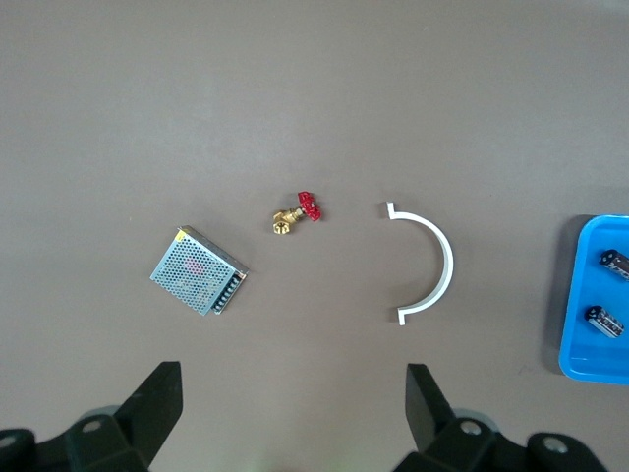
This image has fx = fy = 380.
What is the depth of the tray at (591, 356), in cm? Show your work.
Real size ~ 26.0 cm
Opposite edges: (594, 217), (594, 381)
Size in pixels = 381 - 217 = 164 px
Distance = focal length * real size / size in pixels = 380 * 26.0 / 164 = 60.2 cm
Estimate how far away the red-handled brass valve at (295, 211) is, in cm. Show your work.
Real size ~ 7.3 cm
Opposite edges: (273, 221), (315, 203)
Size in pixels = sqrt((315 - 273)**2 + (221 - 203)**2) = 46 px
Distance = focal length * real size / size in pixels = 380 * 7.3 / 46 = 60.3 cm
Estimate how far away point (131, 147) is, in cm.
62.6
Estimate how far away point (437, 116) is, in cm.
58.4
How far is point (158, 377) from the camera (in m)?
0.135
